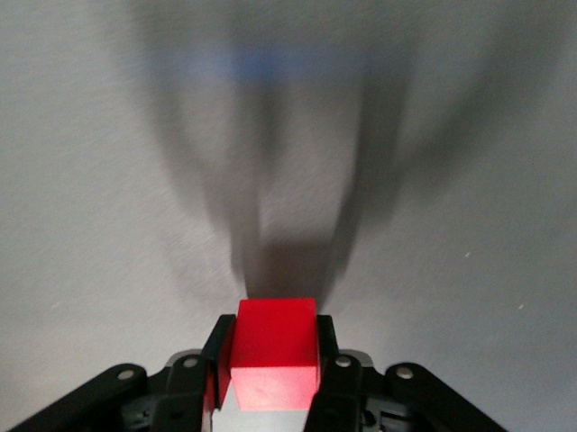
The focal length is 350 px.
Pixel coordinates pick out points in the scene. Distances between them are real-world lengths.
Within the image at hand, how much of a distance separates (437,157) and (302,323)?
0.085 m

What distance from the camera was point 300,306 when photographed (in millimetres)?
152

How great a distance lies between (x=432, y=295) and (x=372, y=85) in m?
0.111

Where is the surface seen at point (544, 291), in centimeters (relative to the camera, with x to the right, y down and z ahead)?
(12.9, 3.7, 17.5)

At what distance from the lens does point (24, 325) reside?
18.0cm

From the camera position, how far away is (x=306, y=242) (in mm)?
153

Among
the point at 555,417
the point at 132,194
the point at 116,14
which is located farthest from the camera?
the point at 555,417

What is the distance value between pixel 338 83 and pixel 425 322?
5.39 inches

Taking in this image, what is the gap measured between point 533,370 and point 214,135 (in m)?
0.236

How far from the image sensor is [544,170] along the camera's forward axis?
0.443ft

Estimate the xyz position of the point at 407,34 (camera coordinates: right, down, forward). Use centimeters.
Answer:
(3.6, -5.7, 10.7)

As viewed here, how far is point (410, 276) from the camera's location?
0.547 ft

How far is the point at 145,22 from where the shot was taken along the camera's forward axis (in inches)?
4.11

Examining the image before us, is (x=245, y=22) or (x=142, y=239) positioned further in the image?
(x=142, y=239)

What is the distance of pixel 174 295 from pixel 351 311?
89 millimetres

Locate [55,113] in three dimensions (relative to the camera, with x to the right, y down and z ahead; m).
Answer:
(-0.081, -0.036, 0.119)

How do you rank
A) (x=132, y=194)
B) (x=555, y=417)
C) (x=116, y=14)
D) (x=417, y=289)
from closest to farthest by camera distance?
(x=116, y=14)
(x=132, y=194)
(x=417, y=289)
(x=555, y=417)

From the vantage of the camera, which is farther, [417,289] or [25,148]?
[417,289]

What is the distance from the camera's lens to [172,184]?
0.135 meters

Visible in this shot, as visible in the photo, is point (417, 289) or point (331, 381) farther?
point (417, 289)

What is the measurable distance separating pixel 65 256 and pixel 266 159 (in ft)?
0.337

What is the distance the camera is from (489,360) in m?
0.209

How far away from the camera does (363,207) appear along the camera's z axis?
0.143m
